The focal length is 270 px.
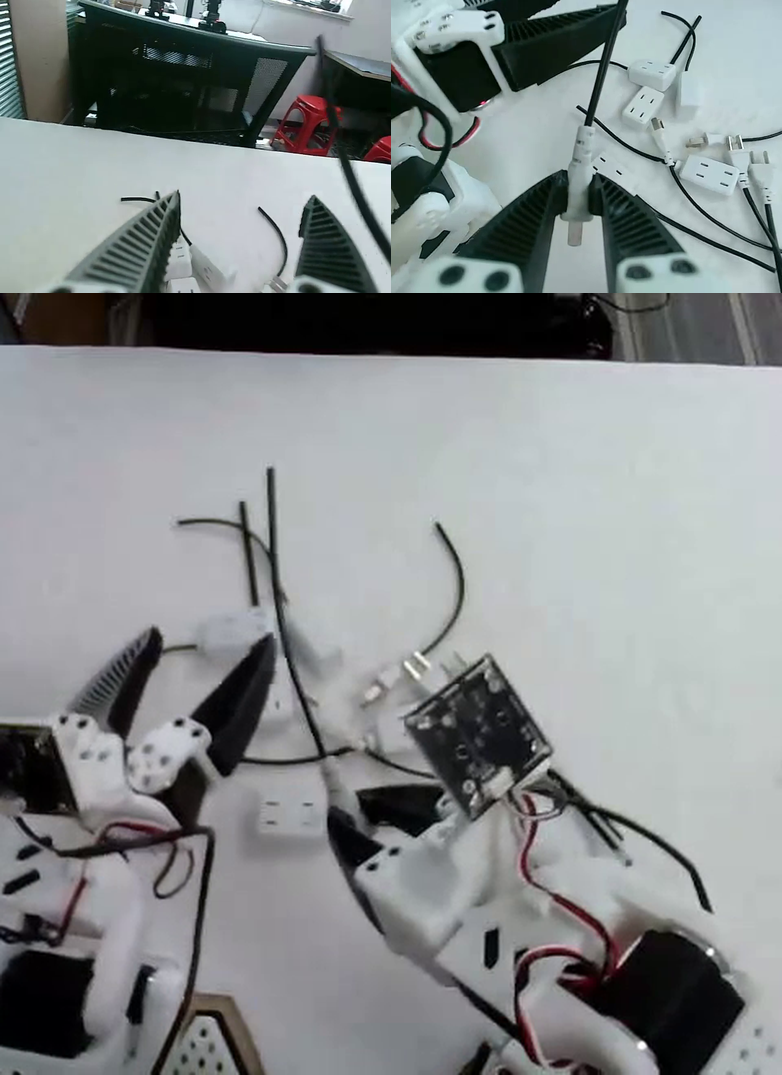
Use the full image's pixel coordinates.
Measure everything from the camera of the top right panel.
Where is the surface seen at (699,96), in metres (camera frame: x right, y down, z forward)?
(0.109, -0.051, 0.283)

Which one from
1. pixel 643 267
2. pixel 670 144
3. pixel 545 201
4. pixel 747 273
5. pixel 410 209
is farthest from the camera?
pixel 670 144

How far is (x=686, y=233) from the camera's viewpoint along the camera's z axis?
0.26 meters

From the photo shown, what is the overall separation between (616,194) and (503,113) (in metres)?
0.27

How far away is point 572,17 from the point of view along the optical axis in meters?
0.13

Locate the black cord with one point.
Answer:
(602, 73)

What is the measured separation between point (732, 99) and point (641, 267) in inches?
11.37

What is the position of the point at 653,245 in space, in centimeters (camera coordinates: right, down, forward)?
(1.9, 3.0, 8.5)

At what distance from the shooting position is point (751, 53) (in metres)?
0.33

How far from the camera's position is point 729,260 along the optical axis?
24.6cm

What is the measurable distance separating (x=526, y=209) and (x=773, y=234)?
23.8 cm

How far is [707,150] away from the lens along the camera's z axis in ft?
0.95

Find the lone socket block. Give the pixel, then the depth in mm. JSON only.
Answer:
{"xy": [618, 174], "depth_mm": 292}

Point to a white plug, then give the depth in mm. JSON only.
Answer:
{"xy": [581, 160], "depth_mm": 126}

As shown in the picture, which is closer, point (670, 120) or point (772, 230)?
point (772, 230)

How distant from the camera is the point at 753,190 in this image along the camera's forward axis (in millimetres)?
267

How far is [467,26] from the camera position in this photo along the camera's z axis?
0.378ft

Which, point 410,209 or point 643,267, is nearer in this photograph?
point 643,267

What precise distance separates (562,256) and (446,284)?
0.21 meters

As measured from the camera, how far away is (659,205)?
0.899 feet
